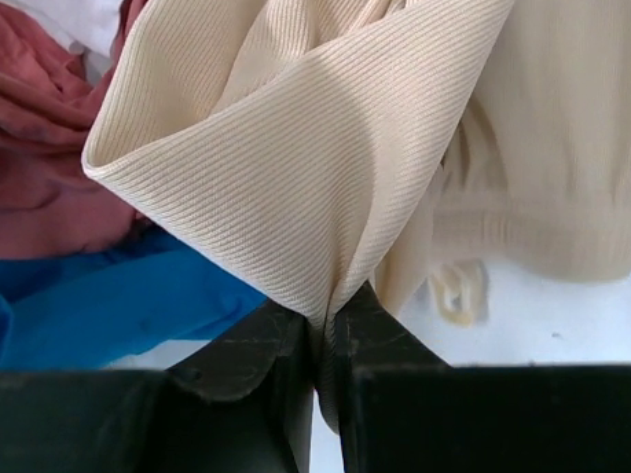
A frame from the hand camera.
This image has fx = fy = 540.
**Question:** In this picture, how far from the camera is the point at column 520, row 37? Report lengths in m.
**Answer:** 0.214

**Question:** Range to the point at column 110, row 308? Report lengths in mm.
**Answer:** 308

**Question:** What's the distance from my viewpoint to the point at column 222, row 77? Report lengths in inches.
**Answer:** 4.8

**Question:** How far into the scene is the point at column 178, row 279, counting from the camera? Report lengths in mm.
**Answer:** 339

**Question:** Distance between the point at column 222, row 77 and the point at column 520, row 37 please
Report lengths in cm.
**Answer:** 14.8

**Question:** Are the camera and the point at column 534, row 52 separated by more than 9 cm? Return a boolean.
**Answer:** true

